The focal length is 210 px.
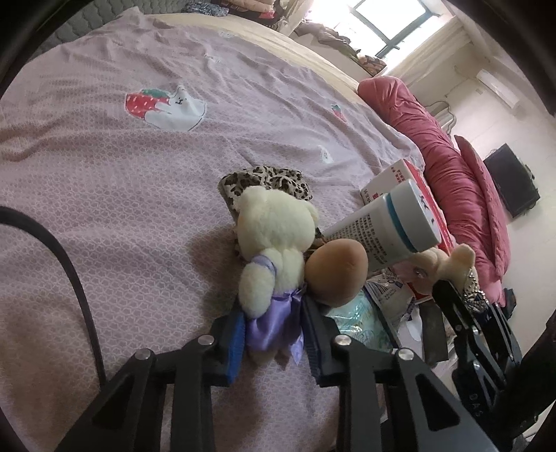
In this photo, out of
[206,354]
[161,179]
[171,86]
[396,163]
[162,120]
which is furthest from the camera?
[396,163]

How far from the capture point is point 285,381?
115 millimetres

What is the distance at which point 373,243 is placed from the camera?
4.87 inches

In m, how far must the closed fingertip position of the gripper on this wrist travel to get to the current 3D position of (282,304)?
0.02

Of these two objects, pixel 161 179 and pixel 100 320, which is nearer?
pixel 100 320

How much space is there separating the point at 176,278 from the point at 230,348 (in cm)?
5.7

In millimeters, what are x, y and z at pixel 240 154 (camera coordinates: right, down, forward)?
(-31, -79, 178)

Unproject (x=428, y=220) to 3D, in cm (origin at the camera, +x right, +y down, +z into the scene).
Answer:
(8.7, -1.3, 9.8)

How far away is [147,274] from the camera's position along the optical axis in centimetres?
10.0

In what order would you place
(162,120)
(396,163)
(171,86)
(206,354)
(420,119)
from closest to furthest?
1. (206,354)
2. (162,120)
3. (171,86)
4. (396,163)
5. (420,119)

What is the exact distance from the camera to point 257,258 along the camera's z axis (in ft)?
0.35

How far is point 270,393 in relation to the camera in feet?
0.35

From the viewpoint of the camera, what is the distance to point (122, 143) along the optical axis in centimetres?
11.5

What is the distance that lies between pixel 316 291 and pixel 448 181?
975mm

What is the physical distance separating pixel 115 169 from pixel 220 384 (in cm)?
14.1

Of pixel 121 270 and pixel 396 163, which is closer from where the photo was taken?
pixel 121 270

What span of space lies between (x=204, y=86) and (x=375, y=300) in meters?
0.31

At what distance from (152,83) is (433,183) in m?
1.08

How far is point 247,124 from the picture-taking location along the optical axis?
21.0cm

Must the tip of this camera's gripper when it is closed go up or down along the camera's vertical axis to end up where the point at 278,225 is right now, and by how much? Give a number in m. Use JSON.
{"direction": "up", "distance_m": 0.044}

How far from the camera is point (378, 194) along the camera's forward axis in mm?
260

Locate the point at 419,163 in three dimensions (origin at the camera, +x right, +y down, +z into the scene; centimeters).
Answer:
(59.1, -32.3, 68.4)

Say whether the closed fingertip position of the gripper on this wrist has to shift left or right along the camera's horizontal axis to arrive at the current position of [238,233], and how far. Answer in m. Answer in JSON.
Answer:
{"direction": "left", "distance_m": 0.020}

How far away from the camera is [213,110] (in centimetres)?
19.3

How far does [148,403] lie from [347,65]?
3.27m

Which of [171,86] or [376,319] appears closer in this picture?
[376,319]

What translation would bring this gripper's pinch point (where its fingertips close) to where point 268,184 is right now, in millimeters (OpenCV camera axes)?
(-5, -78, 24)
